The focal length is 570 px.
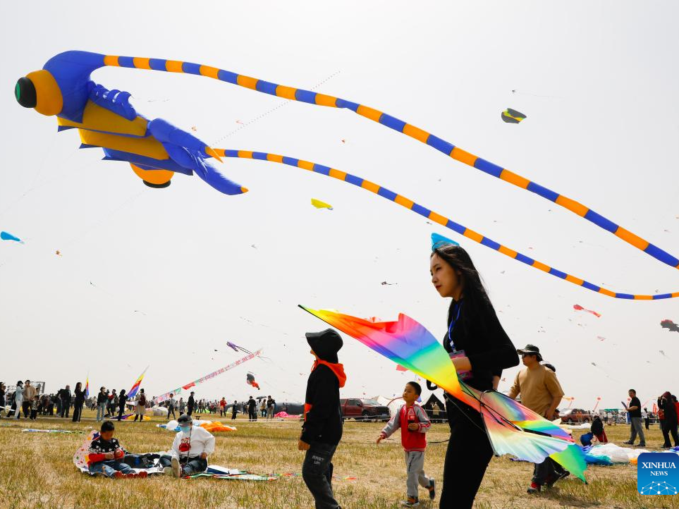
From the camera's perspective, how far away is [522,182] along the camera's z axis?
4.82m

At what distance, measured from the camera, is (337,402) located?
15.5ft

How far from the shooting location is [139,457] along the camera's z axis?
26.5 ft

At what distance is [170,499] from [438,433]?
1592 centimetres

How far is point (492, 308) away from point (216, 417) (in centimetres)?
3774

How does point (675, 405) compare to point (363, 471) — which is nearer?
point (363, 471)

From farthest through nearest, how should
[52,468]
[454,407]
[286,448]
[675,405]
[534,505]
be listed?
[675,405]
[286,448]
[52,468]
[534,505]
[454,407]

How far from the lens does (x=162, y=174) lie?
27.3 feet

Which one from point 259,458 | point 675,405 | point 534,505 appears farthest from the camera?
point 675,405

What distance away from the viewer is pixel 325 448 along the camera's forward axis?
446 cm

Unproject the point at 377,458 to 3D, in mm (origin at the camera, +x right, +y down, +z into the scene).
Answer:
(716, 3838, 10735)

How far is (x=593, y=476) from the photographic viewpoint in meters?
8.61

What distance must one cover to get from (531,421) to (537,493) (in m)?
4.89

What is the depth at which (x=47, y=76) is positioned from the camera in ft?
24.6

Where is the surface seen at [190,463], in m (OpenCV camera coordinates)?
(-2.02, 2.83, 7.70)

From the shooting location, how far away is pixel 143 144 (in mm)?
7748

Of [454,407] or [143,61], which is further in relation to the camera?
[143,61]

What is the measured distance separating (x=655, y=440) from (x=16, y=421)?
22.0m

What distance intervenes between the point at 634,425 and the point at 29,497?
15069mm

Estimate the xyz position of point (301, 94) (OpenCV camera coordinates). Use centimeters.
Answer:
(-37, -154, 549)

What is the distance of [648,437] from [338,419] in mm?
21138

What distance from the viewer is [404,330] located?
9.13 feet
